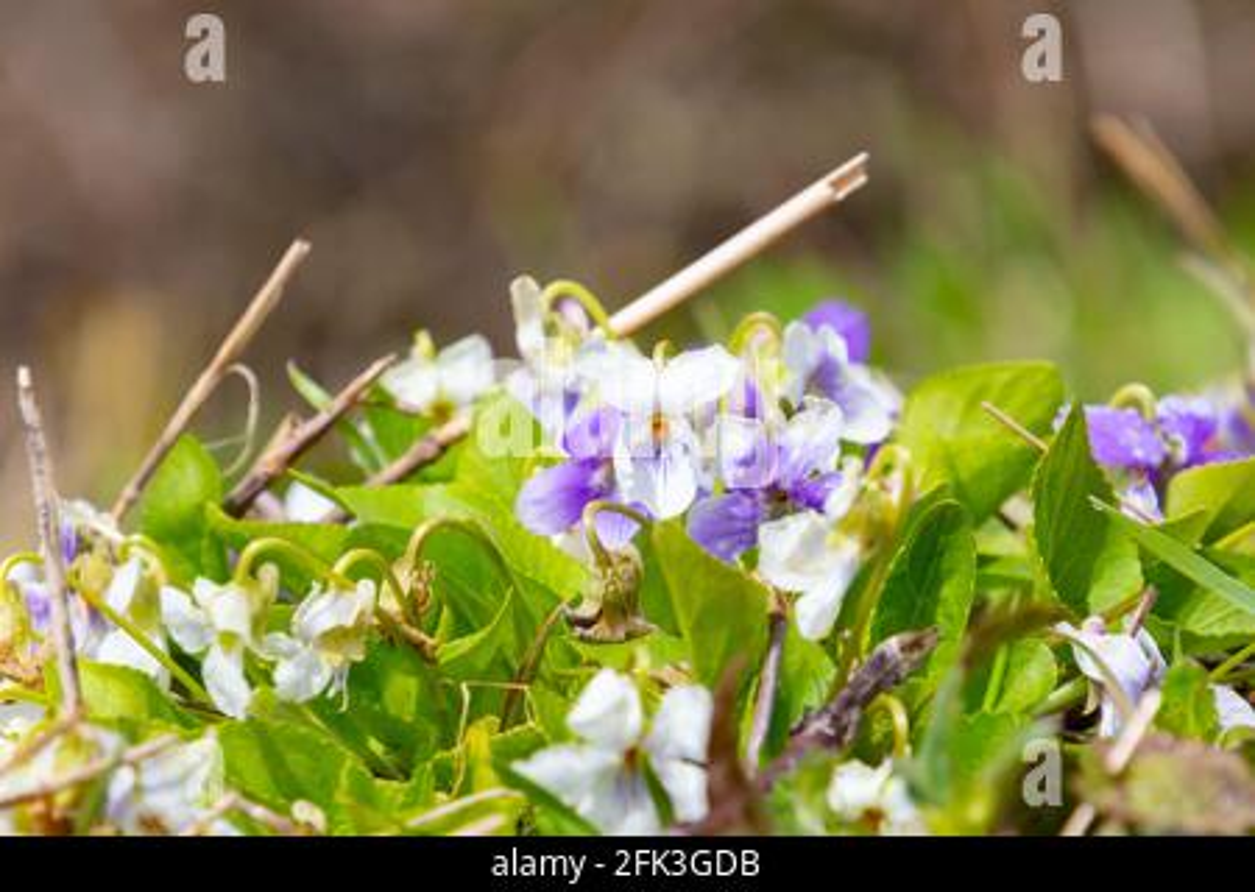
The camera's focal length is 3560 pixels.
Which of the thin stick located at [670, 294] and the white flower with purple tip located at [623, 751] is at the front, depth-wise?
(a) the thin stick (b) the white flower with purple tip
(b) the white flower with purple tip
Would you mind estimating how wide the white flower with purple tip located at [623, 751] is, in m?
0.018 m
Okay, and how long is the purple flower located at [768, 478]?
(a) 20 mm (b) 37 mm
(a) 20 mm
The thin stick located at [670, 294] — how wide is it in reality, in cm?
0.3 cm
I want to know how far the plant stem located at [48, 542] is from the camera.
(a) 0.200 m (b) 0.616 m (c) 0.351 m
(c) 0.351 m
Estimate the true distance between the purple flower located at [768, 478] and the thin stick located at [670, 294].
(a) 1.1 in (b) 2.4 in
(b) 2.4 in
